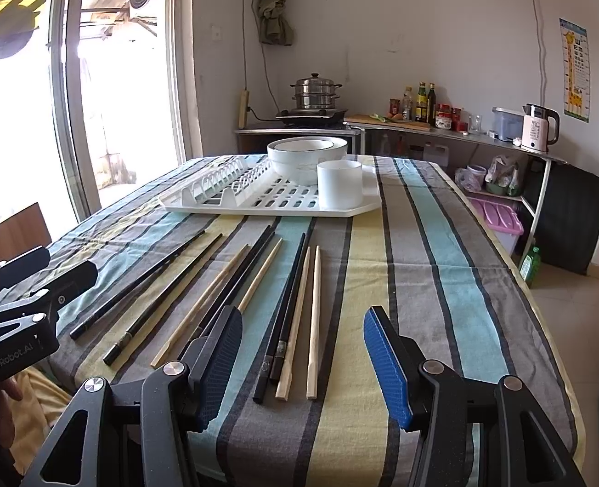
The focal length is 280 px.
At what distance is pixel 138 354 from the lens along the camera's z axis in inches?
7.79

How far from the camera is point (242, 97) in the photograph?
1.46m

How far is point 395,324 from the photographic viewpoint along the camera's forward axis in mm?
227

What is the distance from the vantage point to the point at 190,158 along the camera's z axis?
140.8 centimetres

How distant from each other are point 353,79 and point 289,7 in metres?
0.72

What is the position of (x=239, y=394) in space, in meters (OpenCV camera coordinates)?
(-0.042, 0.105, 0.174)

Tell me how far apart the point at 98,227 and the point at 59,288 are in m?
0.40

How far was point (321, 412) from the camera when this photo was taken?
0.16 metres

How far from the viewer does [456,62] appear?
1.25 m

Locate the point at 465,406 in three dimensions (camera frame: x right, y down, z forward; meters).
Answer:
(0.043, 0.042, 0.055)

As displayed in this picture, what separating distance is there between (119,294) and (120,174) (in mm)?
3573

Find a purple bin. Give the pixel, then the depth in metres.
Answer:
(497, 218), 1.228 metres

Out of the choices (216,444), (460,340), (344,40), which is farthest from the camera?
(344,40)

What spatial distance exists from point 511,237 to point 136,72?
3399 millimetres

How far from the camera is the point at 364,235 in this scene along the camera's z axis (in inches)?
14.34

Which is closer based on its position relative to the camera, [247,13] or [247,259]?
[247,259]

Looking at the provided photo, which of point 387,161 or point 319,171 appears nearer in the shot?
point 319,171

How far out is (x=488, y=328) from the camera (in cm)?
20.7
